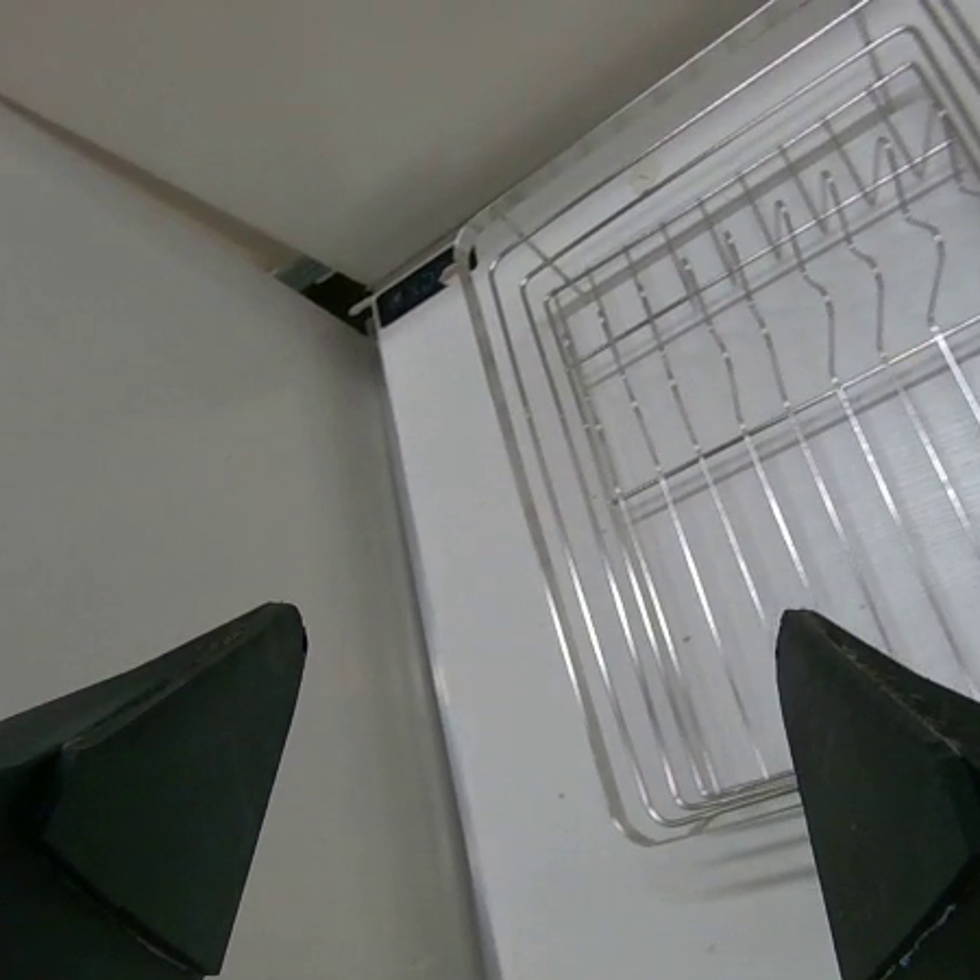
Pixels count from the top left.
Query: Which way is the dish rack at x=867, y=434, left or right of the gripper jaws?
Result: right
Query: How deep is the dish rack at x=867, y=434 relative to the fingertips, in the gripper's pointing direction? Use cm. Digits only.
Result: 28.4
